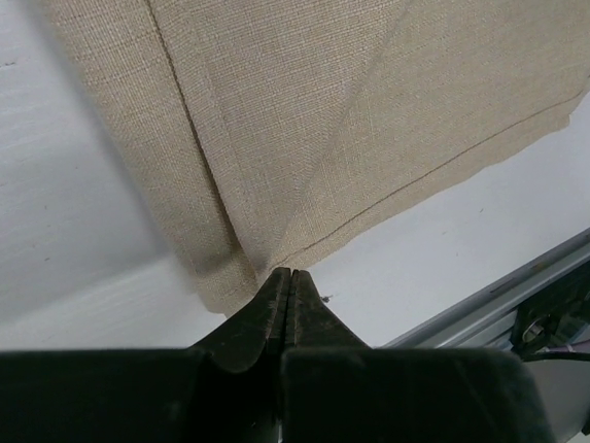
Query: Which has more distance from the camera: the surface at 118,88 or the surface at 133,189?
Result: surface at 133,189
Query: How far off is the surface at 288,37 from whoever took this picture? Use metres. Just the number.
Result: 0.137
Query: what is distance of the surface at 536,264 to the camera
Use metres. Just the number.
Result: 0.317
